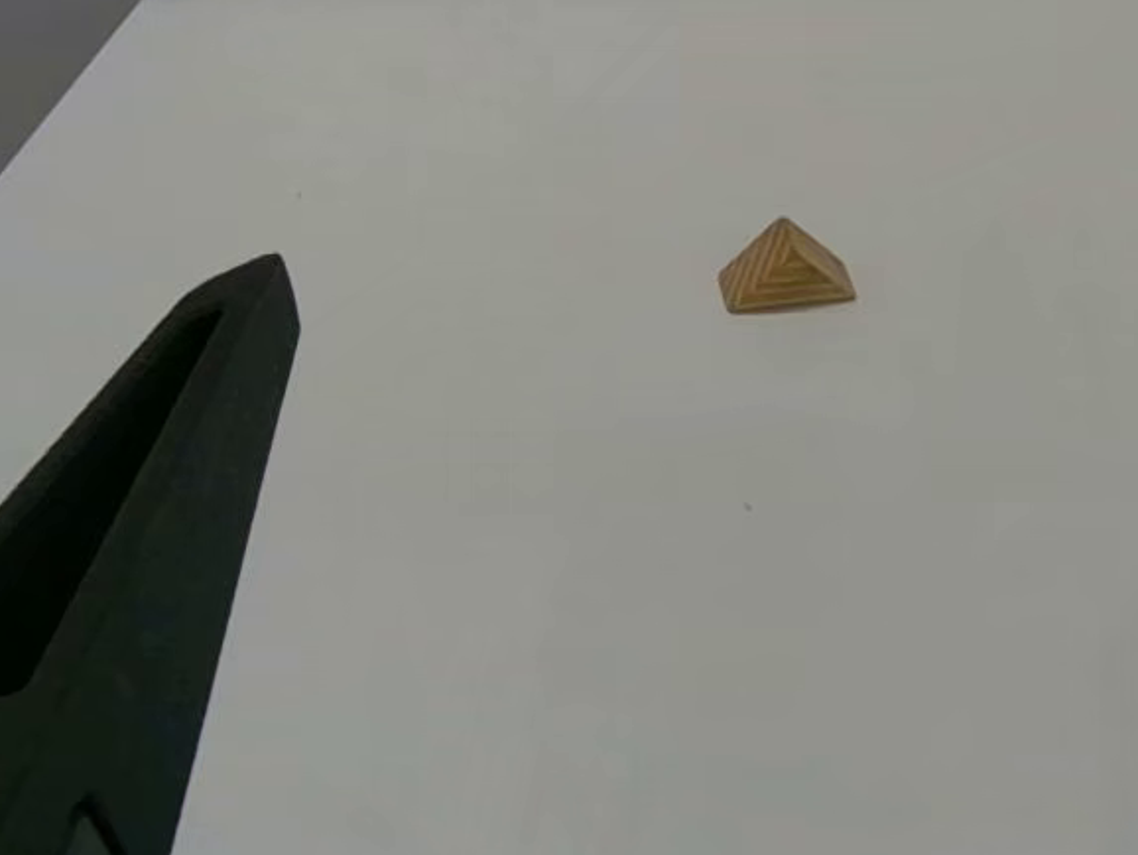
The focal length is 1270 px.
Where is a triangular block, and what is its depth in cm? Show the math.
Pixel: (780, 276)
Opposite edges: (723, 271), (835, 257)
Size in pixels = √((835 − 723)² + (271 − 257)²) = 113 px
Real size ≈ 4.1 cm
Depth = focal length × real size ÷ size in pixels = 1270 × 4.1 ÷ 113 = 46.1 cm
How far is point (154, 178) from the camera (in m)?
0.544
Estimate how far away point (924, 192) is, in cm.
52.1
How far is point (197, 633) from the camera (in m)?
0.094
